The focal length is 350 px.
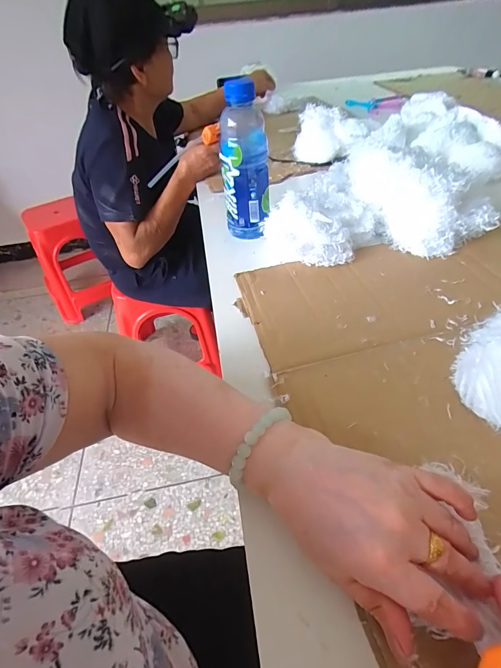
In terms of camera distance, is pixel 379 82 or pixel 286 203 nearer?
pixel 286 203

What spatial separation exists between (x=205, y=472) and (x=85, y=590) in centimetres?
98.2

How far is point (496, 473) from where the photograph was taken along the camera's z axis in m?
0.276

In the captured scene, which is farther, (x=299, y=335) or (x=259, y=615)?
(x=299, y=335)

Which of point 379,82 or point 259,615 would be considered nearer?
point 259,615

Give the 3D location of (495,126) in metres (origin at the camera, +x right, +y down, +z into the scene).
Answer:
(0.514, -0.435, 0.727)

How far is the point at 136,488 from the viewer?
1.101 metres

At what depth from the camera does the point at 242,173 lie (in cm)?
51.2

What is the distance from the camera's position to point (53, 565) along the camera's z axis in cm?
17.7

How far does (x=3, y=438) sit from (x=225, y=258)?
16.74 inches

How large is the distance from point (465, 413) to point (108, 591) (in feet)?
1.017

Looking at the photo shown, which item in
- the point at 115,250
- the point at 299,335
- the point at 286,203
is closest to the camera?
the point at 299,335

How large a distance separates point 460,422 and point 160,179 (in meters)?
0.694

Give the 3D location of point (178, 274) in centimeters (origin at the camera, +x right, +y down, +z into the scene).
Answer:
(-19.7, -16.4, 95.1)

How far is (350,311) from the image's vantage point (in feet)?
1.396

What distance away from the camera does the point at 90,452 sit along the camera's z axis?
1.185 m

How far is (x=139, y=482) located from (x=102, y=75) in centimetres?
109.5

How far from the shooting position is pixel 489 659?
17.0 centimetres

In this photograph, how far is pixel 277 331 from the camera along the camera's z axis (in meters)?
0.408

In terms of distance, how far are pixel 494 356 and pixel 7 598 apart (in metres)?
0.386

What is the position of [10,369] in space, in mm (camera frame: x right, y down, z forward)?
(-148, 22, 214)

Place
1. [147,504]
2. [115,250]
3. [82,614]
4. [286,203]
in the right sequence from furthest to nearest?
[147,504] → [115,250] → [286,203] → [82,614]

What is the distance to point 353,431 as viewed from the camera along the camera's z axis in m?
0.311
